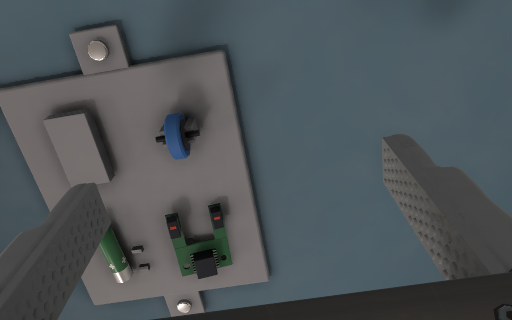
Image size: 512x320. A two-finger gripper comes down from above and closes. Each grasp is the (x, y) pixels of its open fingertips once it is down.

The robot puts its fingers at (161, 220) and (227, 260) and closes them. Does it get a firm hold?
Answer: No

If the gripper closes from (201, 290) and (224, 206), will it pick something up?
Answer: No

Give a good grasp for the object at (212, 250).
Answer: [[156, 245], [235, 236]]

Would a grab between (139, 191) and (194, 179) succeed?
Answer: No

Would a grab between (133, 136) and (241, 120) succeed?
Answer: Yes

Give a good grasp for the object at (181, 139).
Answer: [[151, 131], [223, 126]]

